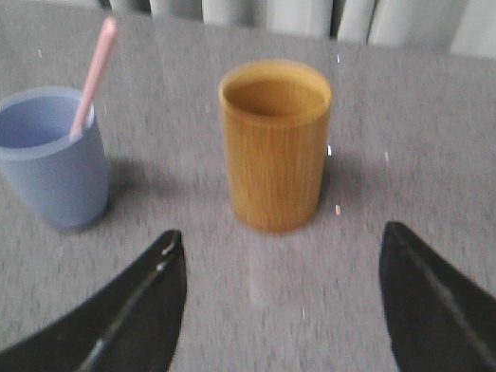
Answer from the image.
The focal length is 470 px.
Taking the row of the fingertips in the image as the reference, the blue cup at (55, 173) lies above it.
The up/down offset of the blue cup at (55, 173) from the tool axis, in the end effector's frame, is 0.071 metres down.
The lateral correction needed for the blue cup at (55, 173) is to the left.
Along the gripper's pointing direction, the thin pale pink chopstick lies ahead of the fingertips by 0.184 metres.
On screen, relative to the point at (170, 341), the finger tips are higher.
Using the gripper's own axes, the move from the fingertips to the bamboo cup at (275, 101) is 0.010 metres to the left, 0.036 metres down and 0.259 metres forward.
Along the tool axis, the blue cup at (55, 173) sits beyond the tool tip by 0.200 metres.
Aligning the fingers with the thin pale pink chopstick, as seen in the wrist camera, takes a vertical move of 0.028 metres up.
